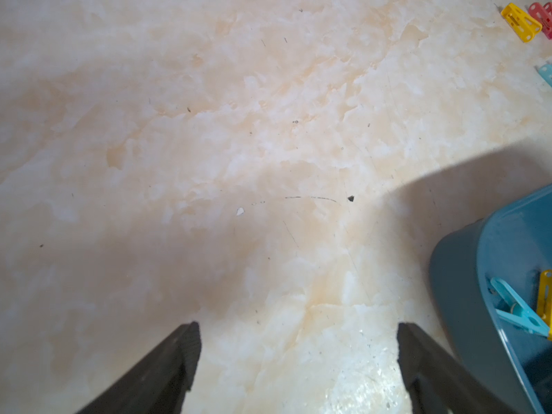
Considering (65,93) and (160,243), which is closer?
(160,243)

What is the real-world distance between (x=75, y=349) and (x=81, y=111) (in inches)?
6.79

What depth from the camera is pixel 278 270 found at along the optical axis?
0.625 feet

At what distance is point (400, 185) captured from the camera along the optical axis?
0.219m

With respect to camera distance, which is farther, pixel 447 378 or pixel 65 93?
pixel 65 93

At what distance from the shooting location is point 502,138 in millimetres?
246

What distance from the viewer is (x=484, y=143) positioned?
0.795ft

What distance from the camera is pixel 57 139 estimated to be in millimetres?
201

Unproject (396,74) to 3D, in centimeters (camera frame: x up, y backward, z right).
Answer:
(14.2, -25.3, 13.8)

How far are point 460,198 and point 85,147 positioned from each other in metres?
0.346

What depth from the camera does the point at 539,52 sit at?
288 millimetres

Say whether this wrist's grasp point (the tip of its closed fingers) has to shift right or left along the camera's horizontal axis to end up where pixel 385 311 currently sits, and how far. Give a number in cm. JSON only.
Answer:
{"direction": "right", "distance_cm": 8.5}

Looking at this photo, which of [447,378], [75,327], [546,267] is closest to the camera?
[447,378]

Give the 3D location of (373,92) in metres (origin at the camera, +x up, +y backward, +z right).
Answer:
(0.117, -0.244, 0.107)

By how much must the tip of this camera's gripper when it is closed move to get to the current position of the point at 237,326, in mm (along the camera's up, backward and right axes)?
(-35, -83, -36)

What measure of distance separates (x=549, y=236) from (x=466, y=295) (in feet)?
0.549

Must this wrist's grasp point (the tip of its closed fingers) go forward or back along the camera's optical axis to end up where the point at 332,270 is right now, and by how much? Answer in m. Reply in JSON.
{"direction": "forward", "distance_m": 0.098}

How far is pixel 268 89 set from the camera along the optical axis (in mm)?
232

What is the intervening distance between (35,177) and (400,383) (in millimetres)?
321

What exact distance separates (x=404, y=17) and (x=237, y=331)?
37.9cm

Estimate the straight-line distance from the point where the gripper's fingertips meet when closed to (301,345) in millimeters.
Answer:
98

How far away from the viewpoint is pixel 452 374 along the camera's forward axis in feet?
0.202

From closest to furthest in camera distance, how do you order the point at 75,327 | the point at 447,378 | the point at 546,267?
the point at 447,378 < the point at 75,327 < the point at 546,267

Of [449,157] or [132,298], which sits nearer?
[132,298]

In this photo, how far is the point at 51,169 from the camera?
0.195 metres

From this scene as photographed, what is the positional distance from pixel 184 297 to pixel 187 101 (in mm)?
160

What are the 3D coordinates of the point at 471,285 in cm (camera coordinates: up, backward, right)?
(-4.9, -14.5, 13.1)
